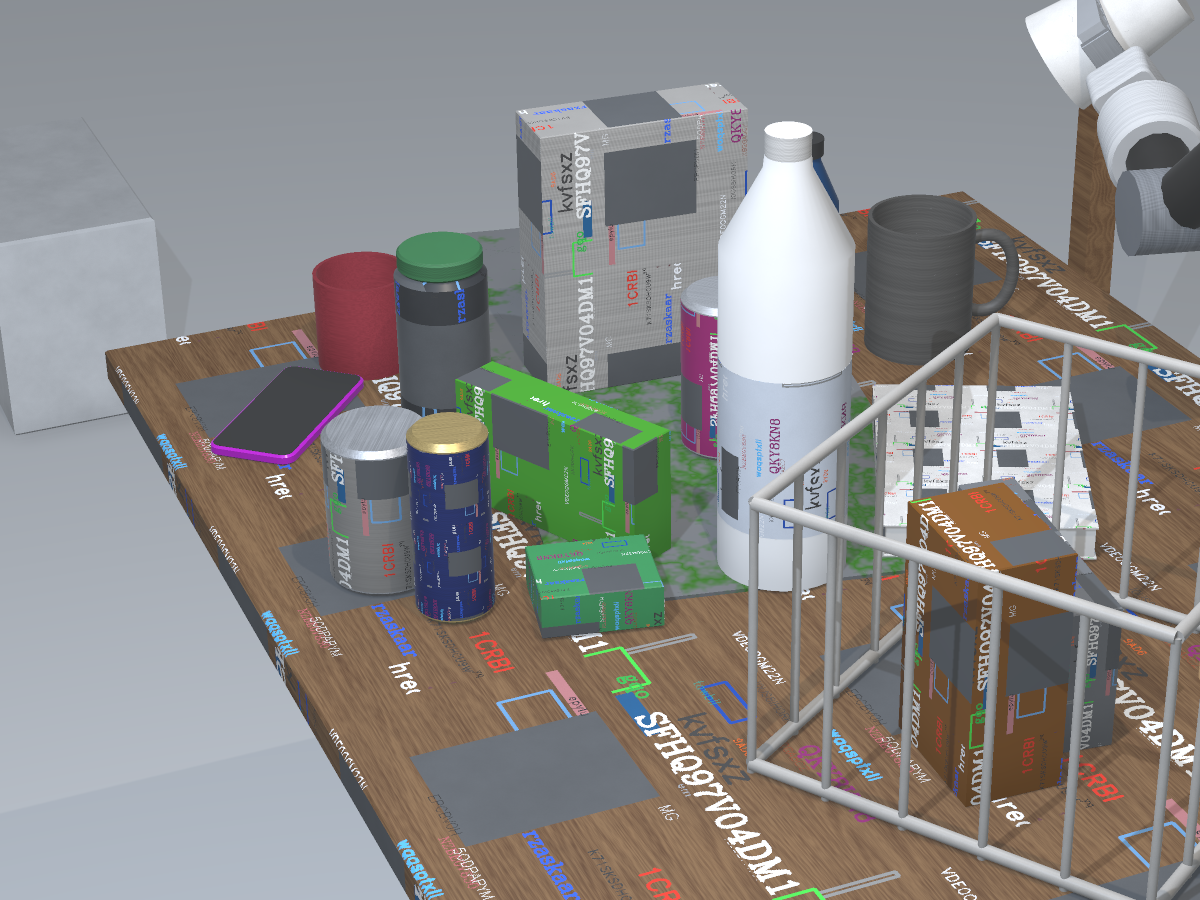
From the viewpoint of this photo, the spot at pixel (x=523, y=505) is 1.87 meters away.
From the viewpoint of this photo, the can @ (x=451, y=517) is 1.73 meters away.
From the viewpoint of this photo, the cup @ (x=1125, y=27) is 2.07 meters away.
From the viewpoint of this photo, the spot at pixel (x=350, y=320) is 2.06 meters away.
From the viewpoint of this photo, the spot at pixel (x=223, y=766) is 3.02 meters away.
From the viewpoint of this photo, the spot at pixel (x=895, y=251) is 2.06 meters away.
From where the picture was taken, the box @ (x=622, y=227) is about 2.00 meters away.
